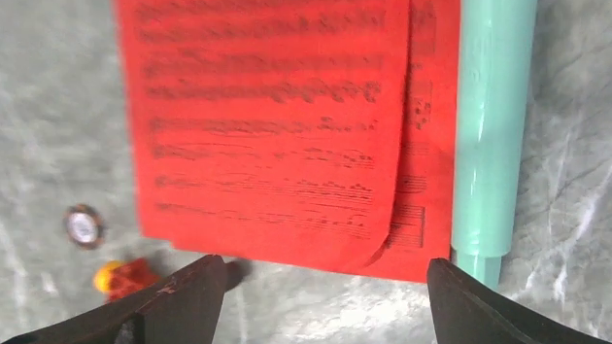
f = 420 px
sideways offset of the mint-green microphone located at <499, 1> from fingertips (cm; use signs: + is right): 7.7
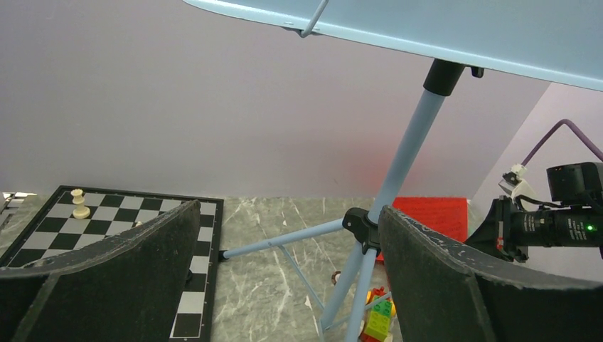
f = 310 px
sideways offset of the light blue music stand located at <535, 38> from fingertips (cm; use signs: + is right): 16.0
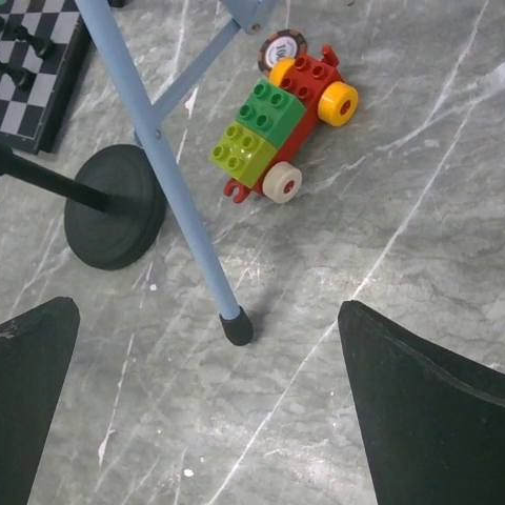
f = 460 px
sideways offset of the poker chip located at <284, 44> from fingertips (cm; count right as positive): 5.2
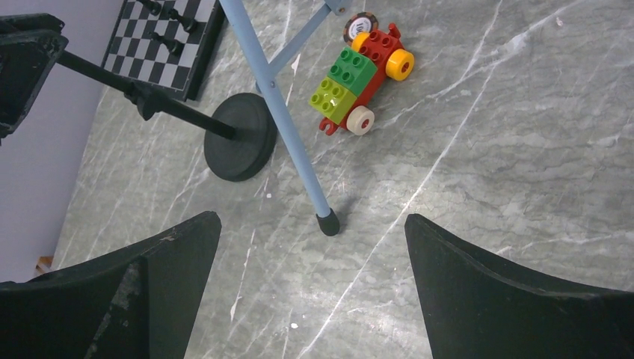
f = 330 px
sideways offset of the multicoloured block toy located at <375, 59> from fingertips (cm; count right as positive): 5.4
